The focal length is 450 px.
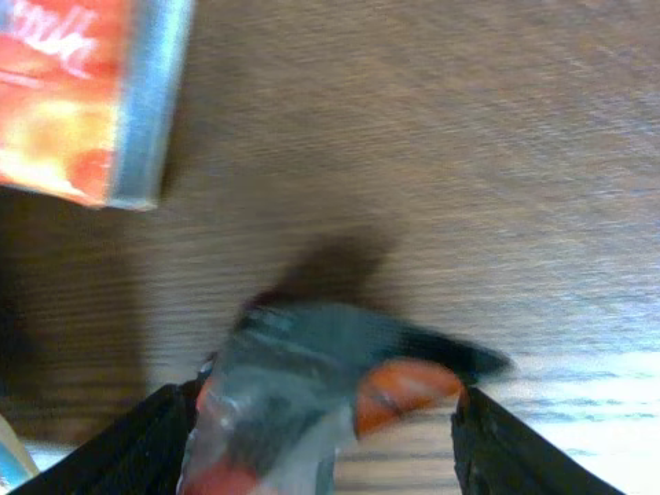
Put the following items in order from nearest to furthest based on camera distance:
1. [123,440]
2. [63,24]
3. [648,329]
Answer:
[123,440]
[63,24]
[648,329]

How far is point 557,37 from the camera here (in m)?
0.107

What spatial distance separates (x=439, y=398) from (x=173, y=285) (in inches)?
3.02

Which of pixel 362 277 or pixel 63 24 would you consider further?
pixel 362 277

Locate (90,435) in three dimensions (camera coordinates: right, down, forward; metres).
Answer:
(-0.071, 0.056, 0.129)

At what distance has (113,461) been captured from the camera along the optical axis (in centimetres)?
6.3

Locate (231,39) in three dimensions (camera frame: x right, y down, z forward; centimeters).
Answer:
(-2.6, -5.4, 11.5)

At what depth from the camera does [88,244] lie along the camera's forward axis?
0.124 metres

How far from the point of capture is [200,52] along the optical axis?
4.57 inches

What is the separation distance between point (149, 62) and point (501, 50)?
0.271ft

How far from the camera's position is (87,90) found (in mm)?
91

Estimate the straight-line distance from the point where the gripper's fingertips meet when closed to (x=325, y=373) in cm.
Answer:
1.8

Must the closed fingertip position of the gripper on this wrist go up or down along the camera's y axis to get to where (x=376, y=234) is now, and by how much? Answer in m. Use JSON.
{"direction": "up", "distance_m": 0.038}

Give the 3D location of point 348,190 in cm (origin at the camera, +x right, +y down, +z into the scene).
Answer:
(0.5, -1.5, 11.5)

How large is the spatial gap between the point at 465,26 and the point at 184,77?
0.238 feet

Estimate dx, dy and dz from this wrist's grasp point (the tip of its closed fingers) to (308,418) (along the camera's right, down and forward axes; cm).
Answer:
(-0.2, 0.8, 1.5)

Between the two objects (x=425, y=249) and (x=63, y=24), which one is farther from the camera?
(x=425, y=249)

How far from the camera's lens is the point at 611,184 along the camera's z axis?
10.8 cm

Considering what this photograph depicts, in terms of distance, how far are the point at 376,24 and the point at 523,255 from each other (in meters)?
0.068

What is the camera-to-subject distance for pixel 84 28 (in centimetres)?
9.0

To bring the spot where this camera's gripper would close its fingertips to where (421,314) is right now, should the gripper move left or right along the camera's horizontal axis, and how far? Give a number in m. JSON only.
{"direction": "right", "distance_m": 0.026}

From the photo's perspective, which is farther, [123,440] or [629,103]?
[629,103]

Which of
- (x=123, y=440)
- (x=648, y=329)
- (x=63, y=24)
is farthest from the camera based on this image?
(x=648, y=329)

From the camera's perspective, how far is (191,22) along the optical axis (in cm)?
11.6

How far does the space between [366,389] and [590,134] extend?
0.082 metres

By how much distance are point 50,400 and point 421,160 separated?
12.7 centimetres

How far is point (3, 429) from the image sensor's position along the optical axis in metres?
0.119
